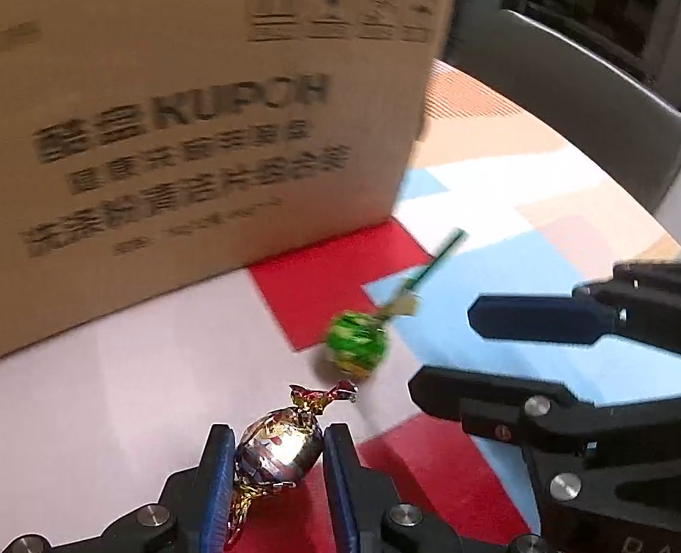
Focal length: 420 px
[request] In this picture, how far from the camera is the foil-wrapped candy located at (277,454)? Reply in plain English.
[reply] I'd estimate 10.6cm.
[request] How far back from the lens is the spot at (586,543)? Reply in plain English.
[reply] Depth: 6.4cm.
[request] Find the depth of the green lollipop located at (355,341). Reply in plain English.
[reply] Around 15.5cm.
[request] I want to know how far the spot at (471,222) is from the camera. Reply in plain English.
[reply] Depth: 25.9cm.
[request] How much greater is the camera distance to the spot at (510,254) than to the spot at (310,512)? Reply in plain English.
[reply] Estimated 11.8cm.
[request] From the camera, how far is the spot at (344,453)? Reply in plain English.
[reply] That's 10.5cm.
